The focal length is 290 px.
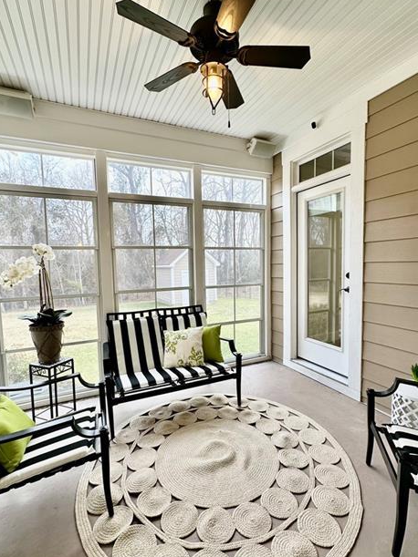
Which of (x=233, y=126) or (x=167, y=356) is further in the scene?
(x=233, y=126)

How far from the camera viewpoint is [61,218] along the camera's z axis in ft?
9.88

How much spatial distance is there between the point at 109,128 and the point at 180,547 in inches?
139

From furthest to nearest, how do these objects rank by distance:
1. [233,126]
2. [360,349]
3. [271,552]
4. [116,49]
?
[233,126], [360,349], [116,49], [271,552]

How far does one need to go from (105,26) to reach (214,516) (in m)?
3.09

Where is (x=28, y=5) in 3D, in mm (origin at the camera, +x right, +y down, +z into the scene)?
(-1090, -1649, 1783)

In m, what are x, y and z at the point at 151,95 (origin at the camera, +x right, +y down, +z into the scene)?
(-0.54, -1.72, 2.74)

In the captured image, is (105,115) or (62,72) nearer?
(62,72)

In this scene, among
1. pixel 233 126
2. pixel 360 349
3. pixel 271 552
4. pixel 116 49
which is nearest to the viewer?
pixel 271 552

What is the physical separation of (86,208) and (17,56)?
4.21 ft

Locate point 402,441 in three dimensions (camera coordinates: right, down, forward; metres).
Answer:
(1.10, 0.93, 1.58)

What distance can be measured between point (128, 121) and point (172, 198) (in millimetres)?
923

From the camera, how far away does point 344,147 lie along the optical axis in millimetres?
3016

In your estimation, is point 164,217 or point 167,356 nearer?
point 167,356

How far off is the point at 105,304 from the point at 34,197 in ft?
4.22

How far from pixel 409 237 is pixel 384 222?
0.87 ft

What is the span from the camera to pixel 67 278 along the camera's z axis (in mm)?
3039

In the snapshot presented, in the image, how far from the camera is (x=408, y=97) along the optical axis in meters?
2.32

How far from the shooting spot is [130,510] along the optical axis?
160 centimetres

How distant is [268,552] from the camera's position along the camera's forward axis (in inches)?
52.9

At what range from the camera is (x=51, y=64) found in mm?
2300

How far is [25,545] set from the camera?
1431 mm

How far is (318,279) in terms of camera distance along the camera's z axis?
3463 millimetres
